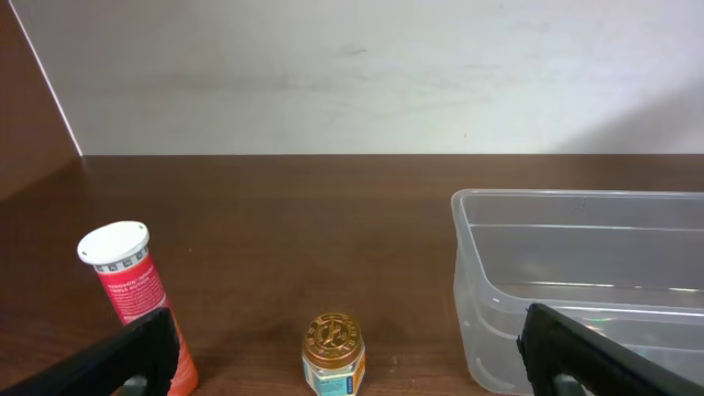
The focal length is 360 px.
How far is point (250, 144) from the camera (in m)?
0.660
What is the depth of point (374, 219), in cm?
46.0
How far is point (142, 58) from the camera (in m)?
0.598
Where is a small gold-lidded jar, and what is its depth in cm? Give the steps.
Position in the image: (332, 352)
Edges: (301, 354), (364, 354)
Span in the image = 364 - 301 = 63 px
Physical span ≈ 4.3 cm
Distance = focal length · physical span / span in the image = 360 · 4.3 / 63 = 24.6 cm
